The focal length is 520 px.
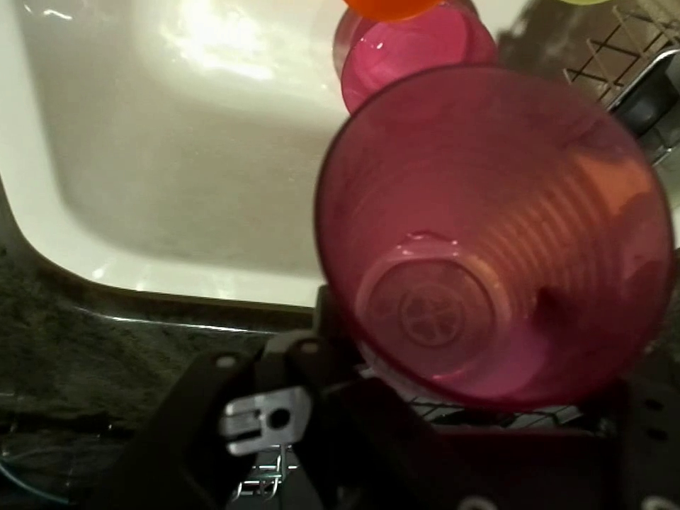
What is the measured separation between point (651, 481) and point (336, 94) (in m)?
0.441

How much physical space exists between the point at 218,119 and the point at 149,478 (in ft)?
1.363

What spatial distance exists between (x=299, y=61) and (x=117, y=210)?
19.7 centimetres

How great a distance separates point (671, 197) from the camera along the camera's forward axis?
35.0 cm

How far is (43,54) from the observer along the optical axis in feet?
0.868

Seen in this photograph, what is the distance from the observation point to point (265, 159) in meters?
0.455

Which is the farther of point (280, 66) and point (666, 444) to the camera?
point (280, 66)

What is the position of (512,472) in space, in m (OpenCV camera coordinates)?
(0.028, 0.036, 0.085)

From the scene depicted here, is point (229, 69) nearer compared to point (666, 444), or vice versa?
point (666, 444)

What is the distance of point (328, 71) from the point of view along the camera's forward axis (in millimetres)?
455

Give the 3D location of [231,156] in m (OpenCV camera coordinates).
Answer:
(-0.093, -0.084, 0.445)

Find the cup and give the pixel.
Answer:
[489, 178]

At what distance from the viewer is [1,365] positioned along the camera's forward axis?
40.0cm

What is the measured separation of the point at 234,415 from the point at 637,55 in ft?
1.140

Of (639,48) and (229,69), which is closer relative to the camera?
(639,48)

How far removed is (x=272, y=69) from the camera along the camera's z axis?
17.72 inches

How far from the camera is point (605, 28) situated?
1.217 ft

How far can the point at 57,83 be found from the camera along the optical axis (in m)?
0.294
